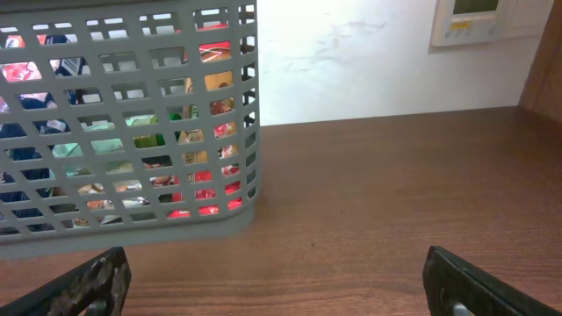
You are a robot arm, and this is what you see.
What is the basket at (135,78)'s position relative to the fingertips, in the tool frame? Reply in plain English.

4.4 inches left, 1.4 inches up and 6.1 inches forward in the hand's frame.

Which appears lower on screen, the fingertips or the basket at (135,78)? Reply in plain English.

In the shot, the fingertips appear lower than the basket at (135,78).

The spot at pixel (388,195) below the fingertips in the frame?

No.

